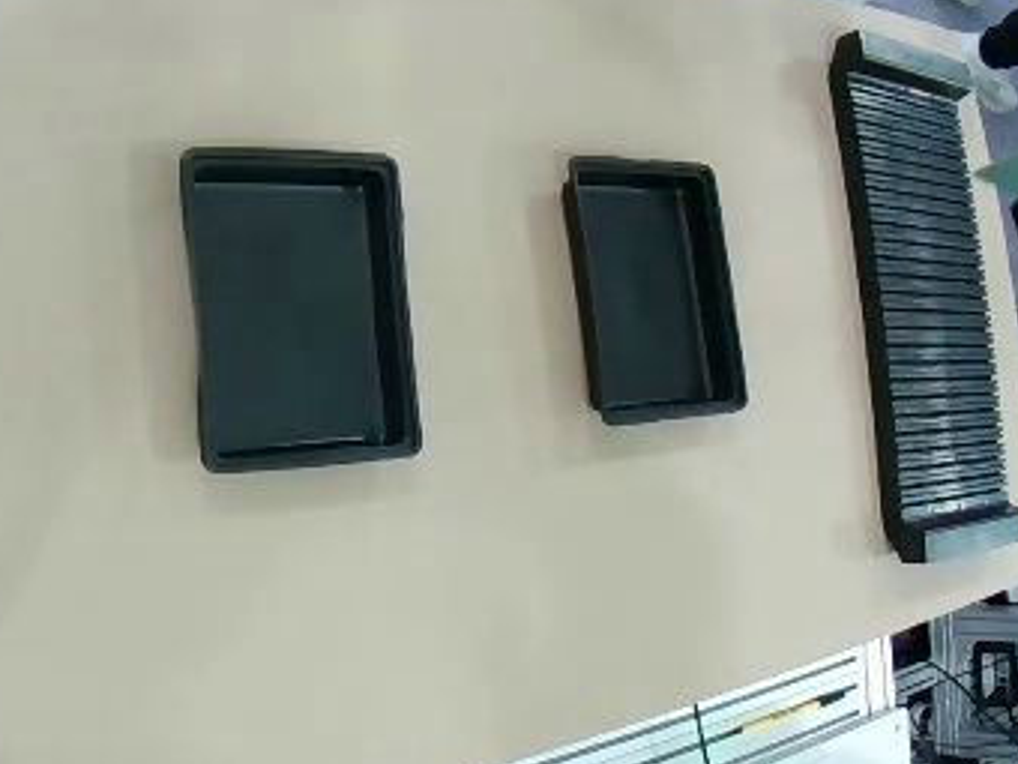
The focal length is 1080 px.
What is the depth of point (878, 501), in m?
0.905
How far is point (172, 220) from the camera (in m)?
0.616
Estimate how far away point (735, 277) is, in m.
0.827
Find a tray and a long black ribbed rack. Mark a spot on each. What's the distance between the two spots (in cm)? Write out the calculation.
Tray: pixel (297, 277), depth: about 65.3 cm
Long black ribbed rack: pixel (896, 97), depth: about 90.6 cm
Gap across the image: about 57.6 cm
Depth gap = 90.6 - 65.3 = 25.3 cm
Straight-line distance = sqrt(gap across the image^2 + depth gap^2) = sqrt(57.6^2 + 25.3^2) = 62.9 cm
